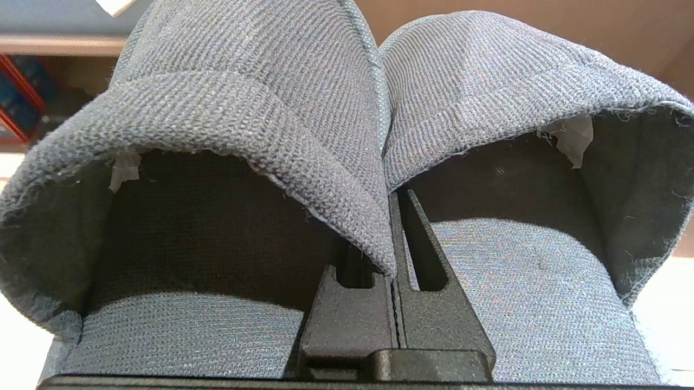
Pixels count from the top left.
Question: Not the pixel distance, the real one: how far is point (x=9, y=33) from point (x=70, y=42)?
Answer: 3.9 inches

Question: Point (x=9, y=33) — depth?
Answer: 22.0 inches

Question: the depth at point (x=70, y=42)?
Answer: 21.9 inches

